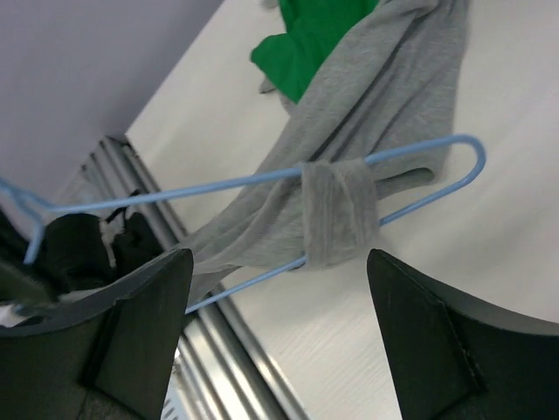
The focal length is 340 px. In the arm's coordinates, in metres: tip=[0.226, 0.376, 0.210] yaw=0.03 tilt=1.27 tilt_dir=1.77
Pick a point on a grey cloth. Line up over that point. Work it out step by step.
Grey cloth: at (381, 94)
Spot straight below the gripper: (389, 300)
Gap right in the picture ≈ 0.022 m (measured in the arm's xy plane; from this camera angle, the point appears left of the landing spot)
Gap up in the picture ≈ 0.200 m
Picture right, in the arm's axes = (cos(yaw), sin(yaw)) = (cos(0.03), sin(0.03)) = (1.000, 0.030)
Picture up, in the arm's axes = (-sin(yaw), cos(yaw)) = (-0.030, 1.000)
Move = gap right × picture right + gap up × picture up = 0.022 × (1.000, 0.030) + 0.200 × (-0.030, 1.000) = (0.016, 0.201) m
Target = tip + move = (0.226, 0.376) + (0.016, 0.201) = (0.242, 0.577) m
Length of the move = √(0.016² + 0.201²) = 0.202 m
Already lined up (within 0.02 m)? 0.202 ≥ 0.02, so no
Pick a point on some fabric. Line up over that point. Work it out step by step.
Fabric: at (290, 57)
Spot straight below the gripper: (389, 300)
Gap right in the picture ≈ -0.069 m
Gap up in the picture ≈ 0.274 m
Picture right, in the arm's axes = (cos(yaw), sin(yaw)) = (cos(0.03), sin(0.03)) = (1.000, 0.030)
Picture up, in the arm's axes = (-sin(yaw), cos(yaw)) = (-0.030, 1.000)
Move = gap right × picture right + gap up × picture up = -0.069 × (1.000, 0.030) + 0.274 × (-0.030, 1.000) = (-0.077, 0.272) m
Target = tip + move = (0.226, 0.376) + (-0.077, 0.272) = (0.149, 0.648) m
Length of the move = √((-0.077)² + 0.272²) = 0.283 m
Already lined up (within 0.02 m)? 0.283 ≥ 0.02, so no
